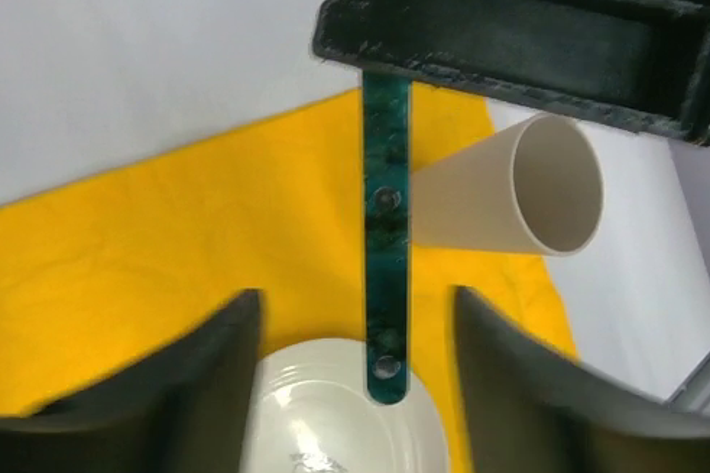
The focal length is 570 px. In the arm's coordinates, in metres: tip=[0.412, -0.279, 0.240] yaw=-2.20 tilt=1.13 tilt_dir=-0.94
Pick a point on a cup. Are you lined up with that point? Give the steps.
Cup: pixel (493, 207)
Going straight down, the gripper lands at: (355, 302)
Offset right in the image: about 0.163 m
Offset up in the image: about 0.062 m
Image right, in the arm's axes = (cos(yaw), sin(yaw)) = (cos(-2.20), sin(-2.20)) = (-0.589, -0.808)
Image up, in the arm's axes = (-sin(yaw), cos(yaw)) = (0.808, -0.589)
Move = offset right * image right + offset up * image up = 0.163 * (-0.589, -0.808) + 0.062 * (0.808, -0.589) = (-0.046, -0.168) m
Target = tip + move = (0.412, -0.279) + (-0.046, -0.168) = (0.366, -0.447) m
Length of the move = sqrt((-0.046)^2 + (-0.168)^2) = 0.174 m
Lined up (within 0.02 m)? 0.174 >= 0.02, so no
